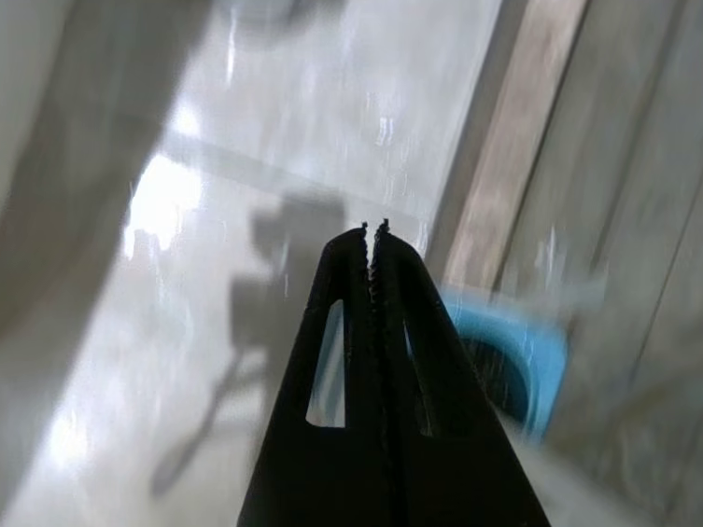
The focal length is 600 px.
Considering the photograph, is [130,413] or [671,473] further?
[671,473]

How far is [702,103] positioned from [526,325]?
32.7 cm

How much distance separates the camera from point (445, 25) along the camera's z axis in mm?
486

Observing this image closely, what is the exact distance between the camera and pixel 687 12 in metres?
0.510

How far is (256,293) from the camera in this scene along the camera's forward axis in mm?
458

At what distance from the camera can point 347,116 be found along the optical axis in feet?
1.540

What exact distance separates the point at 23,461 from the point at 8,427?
2.8cm

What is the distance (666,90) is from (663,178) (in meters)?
0.071

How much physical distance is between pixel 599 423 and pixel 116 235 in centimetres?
42.2

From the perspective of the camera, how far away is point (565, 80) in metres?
0.453

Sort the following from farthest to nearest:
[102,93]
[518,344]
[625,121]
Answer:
[625,121]
[102,93]
[518,344]

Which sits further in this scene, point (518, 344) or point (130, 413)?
point (130, 413)

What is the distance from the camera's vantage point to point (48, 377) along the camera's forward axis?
0.420 meters

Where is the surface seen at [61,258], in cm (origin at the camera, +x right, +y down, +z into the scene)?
(-21.0, -0.4, 41.9)

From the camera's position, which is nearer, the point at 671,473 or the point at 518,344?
the point at 518,344

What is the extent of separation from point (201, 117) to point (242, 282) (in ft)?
0.413

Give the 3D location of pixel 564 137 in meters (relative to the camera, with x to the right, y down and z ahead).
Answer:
(0.156, -0.093, 0.457)

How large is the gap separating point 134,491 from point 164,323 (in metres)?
0.132

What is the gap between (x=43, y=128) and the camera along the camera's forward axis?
0.411 meters

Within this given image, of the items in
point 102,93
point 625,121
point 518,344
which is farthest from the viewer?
point 625,121

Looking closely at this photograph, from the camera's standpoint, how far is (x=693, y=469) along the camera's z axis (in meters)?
0.544

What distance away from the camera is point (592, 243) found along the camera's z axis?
50.4 cm

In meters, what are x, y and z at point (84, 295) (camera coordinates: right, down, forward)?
(-0.195, 0.023, 0.424)
